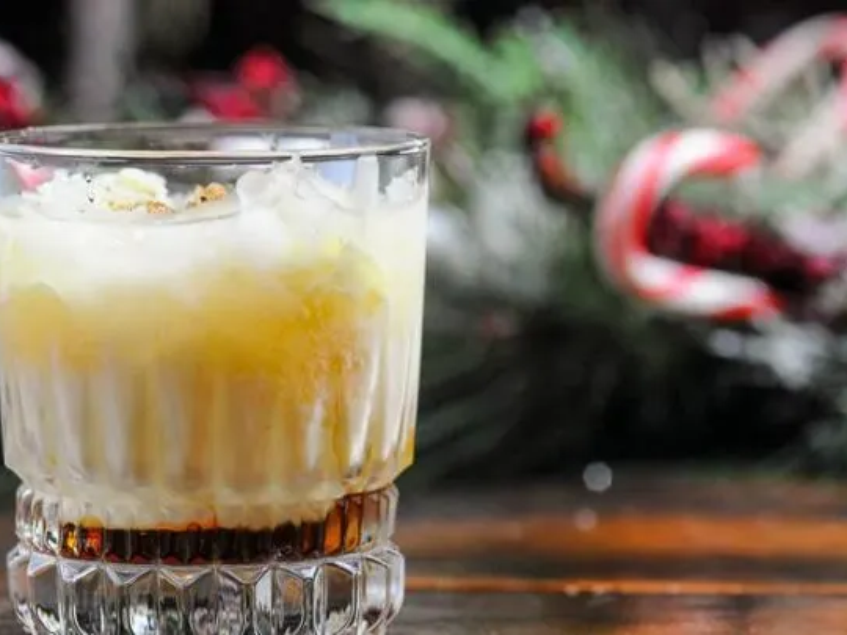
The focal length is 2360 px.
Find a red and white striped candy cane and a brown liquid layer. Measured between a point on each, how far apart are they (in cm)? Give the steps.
Red and white striped candy cane: pixel (637, 218), depth ≈ 59.3 cm
Brown liquid layer: pixel (215, 543), depth ≈ 44.7 cm
Offset across the image ≈ 12.2 cm
Depth offset = 59.3 - 44.7 = 14.6 cm
Distance = √(offset across the image² + depth offset²) = √(12.2² + 14.6²) = 19.0 cm
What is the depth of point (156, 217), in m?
0.433
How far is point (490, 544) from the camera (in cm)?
55.8
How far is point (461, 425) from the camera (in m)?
0.640
